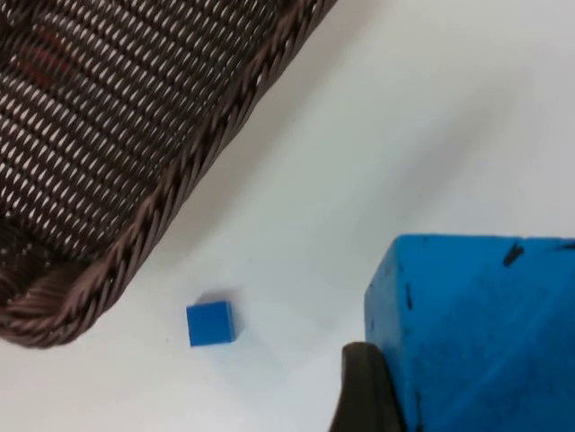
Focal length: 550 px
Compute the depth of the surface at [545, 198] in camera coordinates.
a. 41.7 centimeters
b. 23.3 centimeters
a.
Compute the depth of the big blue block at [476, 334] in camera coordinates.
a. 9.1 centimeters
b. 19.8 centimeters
a.
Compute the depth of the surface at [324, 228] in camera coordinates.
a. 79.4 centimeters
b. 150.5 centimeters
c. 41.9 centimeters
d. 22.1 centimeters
c.
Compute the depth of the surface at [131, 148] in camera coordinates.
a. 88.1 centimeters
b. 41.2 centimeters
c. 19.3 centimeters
b.
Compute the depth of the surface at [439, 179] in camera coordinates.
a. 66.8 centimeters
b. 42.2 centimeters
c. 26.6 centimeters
b.
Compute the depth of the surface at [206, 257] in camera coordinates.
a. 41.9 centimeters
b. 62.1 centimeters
a.
